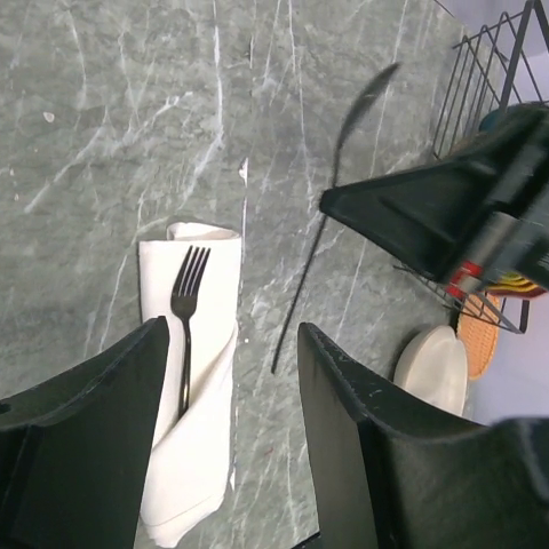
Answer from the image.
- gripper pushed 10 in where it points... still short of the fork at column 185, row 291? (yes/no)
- No
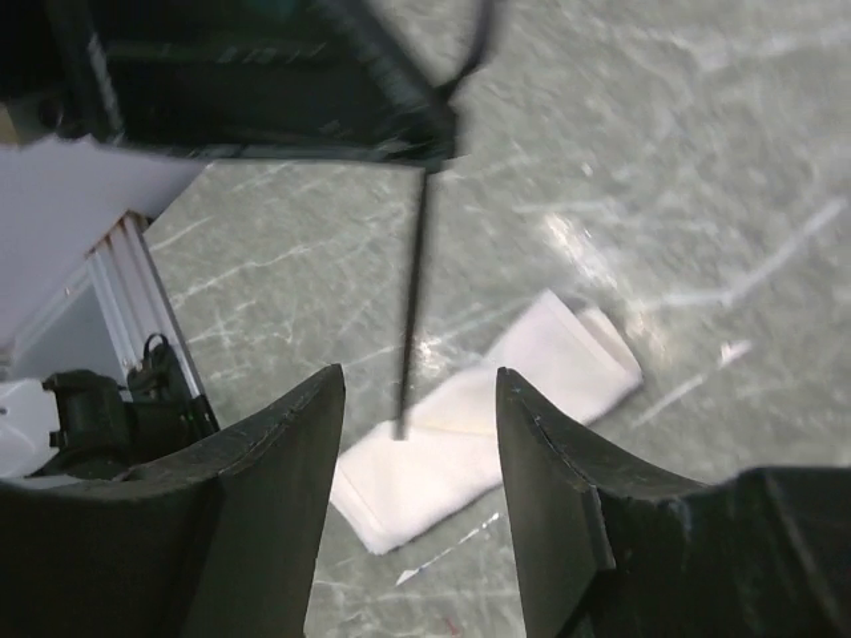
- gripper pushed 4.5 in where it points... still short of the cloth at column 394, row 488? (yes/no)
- No
